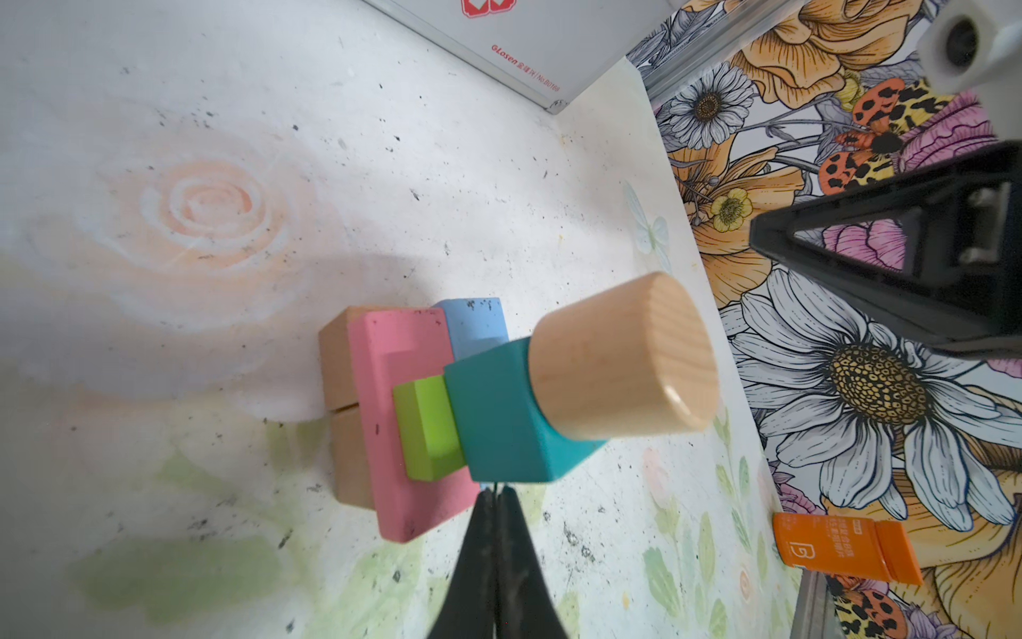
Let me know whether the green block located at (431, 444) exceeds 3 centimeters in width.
no
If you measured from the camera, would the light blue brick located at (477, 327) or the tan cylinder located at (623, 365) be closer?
The tan cylinder is closest.
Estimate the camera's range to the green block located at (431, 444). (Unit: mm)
Its depth is about 93 millimeters.
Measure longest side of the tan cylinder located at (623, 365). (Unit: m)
0.038 meters, roughly.
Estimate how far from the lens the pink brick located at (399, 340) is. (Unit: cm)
About 11.0 centimeters.
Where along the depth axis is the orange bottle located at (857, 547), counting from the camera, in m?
Its depth is about 0.366 meters.
